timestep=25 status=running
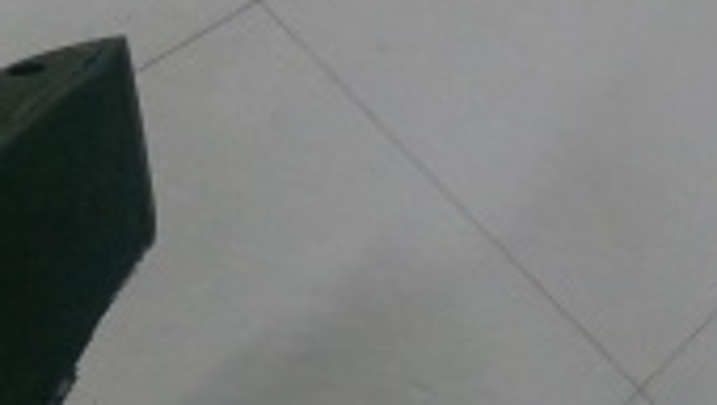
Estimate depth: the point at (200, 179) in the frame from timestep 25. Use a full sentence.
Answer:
The point at (200, 179) in the frame from timestep 25 appears at a camera distance of 14.9 cm.
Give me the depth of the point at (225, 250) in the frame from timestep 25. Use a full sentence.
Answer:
The camera sees the point at (225, 250) in the frame from timestep 25 at a depth of 14.4 cm.
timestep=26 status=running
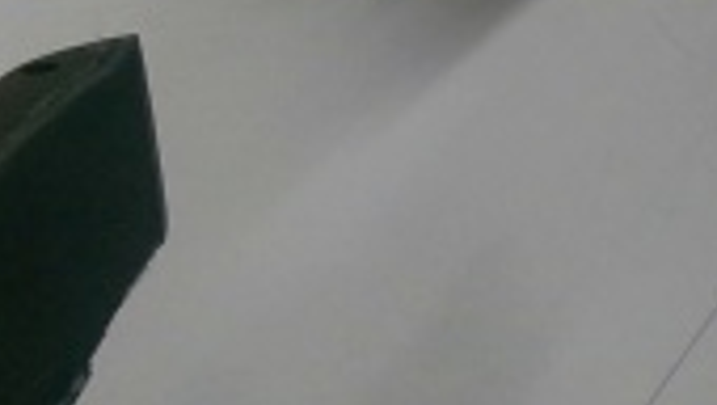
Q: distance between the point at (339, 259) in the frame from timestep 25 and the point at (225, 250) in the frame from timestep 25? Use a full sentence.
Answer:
Between the point at (339, 259) in the frame from timestep 25 and the point at (225, 250) in the frame from timestep 25, the distance is 1.7 cm.
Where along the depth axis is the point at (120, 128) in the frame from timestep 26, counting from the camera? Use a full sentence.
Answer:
Along the camera's viewing axis, the point at (120, 128) in the frame from timestep 26 is 9.5 cm out.
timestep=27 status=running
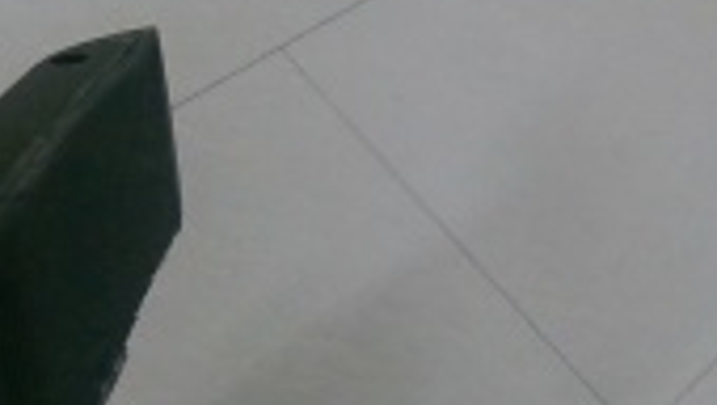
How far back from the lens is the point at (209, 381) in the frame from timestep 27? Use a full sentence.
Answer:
From where the picture was taken, the point at (209, 381) in the frame from timestep 27 is about 14.2 cm away.
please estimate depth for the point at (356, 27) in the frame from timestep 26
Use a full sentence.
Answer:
The range from the camera to the point at (356, 27) in the frame from timestep 26 is 22.0 cm.
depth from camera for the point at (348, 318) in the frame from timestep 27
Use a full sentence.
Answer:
The camera is separated from the point at (348, 318) in the frame from timestep 27 by 14.8 cm.
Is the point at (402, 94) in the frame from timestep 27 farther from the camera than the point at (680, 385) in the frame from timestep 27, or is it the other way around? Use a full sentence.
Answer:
As for the point at (402, 94) in the frame from timestep 27 and the point at (680, 385) in the frame from timestep 27, the farther away is the point at (402, 94) in the frame from timestep 27.
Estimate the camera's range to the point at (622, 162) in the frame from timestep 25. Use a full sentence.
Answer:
Relative to the camera, the point at (622, 162) in the frame from timestep 25 sits at a depth of 15.2 cm.
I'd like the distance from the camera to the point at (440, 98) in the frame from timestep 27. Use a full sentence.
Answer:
The point at (440, 98) in the frame from timestep 27 lies at roughly 16.9 cm from the camera.
